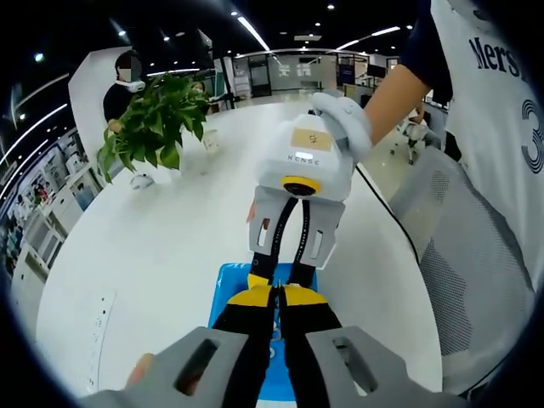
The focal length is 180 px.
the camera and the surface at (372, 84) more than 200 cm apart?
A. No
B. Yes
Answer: B
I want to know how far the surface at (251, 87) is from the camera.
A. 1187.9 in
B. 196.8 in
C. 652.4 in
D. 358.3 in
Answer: B
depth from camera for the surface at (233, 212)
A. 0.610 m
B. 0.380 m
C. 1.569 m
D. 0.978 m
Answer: B
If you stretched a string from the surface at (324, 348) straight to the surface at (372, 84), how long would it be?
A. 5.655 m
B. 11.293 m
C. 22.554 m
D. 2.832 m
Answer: A
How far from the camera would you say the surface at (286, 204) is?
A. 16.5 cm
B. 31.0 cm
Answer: A
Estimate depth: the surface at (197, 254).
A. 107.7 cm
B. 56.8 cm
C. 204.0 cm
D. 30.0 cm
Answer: D
